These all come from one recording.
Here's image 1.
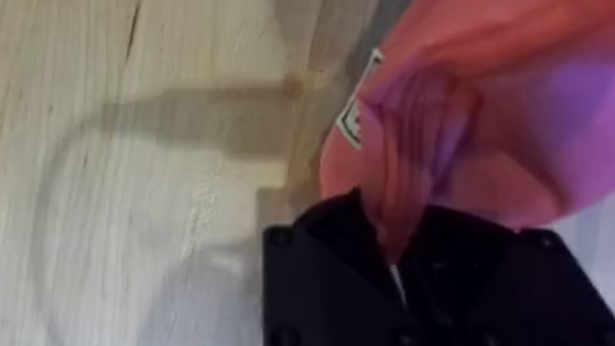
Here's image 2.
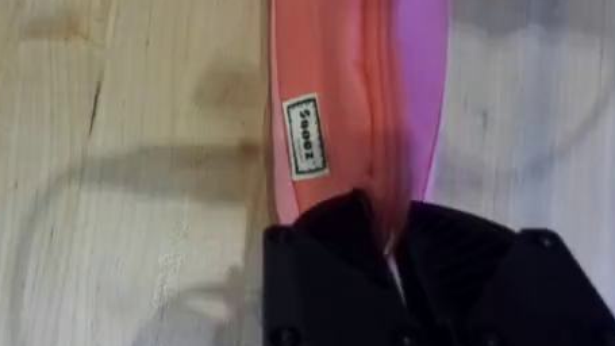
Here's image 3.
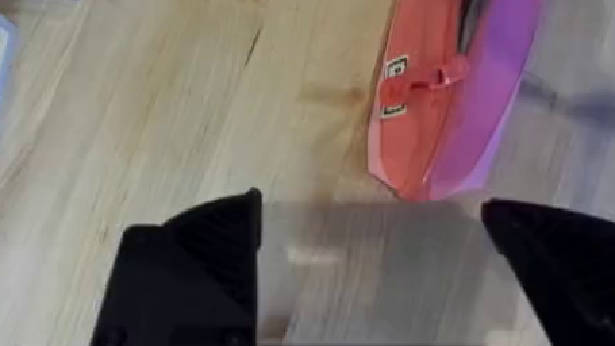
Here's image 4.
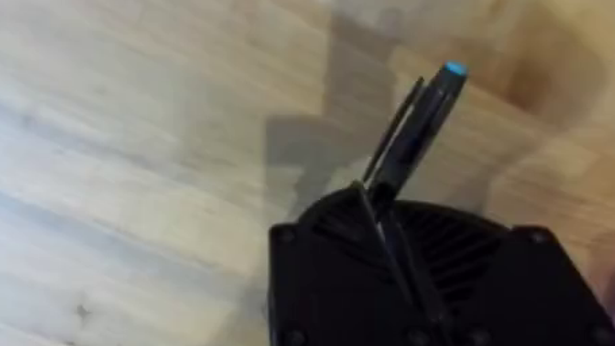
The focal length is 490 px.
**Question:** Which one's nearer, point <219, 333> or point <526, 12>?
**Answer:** In the depth comparison of point <219, 333> and point <526, 12>, the closer one is point <526, 12>.

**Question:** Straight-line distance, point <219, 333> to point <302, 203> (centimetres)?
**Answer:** distance from point <219, 333> to point <302, 203> is roughly 9.6 cm

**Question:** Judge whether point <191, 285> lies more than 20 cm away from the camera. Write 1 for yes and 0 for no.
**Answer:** 1

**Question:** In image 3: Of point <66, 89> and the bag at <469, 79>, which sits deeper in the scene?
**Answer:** Comparing the bag at <469, 79> and point <66, 89>, the more distant object is point <66, 89>.

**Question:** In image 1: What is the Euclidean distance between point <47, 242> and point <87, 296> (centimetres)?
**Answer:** Measured in 3D, the distance from point <47, 242> to point <87, 296> is 3.4 cm.

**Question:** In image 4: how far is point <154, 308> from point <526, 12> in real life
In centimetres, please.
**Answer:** The Euclidean distance from point <526, 12> to point <154, 308> measures 22.9 cm.

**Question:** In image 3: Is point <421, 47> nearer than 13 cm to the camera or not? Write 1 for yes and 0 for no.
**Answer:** 0

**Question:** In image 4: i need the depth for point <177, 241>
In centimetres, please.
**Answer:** The camera depth at point <177, 241> is 24.8 cm.

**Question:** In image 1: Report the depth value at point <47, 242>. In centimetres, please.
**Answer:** The photo places point <47, 242> at a depth of 23.8 cm.

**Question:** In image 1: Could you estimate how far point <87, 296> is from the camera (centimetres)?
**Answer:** The camera's distance to point <87, 296> comes out to 23.9 cm.

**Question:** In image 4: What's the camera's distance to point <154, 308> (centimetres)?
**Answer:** From the lens, point <154, 308> is about 26.6 cm away.

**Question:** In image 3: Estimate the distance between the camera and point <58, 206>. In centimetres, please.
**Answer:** The camera is separated from point <58, 206> by 35.0 cm.

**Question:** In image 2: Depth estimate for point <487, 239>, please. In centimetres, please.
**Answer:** Point <487, 239> is at a depth of 14.2 cm.

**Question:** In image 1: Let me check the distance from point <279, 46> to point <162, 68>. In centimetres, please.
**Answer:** Between point <279, 46> and point <162, 68>, the distance is 6.0 cm.

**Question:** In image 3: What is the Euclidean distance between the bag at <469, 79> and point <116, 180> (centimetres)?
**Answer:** A straight line from the bag at <469, 79> to point <116, 180> would be 24.6 cm long.

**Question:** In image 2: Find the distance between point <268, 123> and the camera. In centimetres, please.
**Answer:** Point <268, 123> lies at roughly 26.4 cm from the camera.

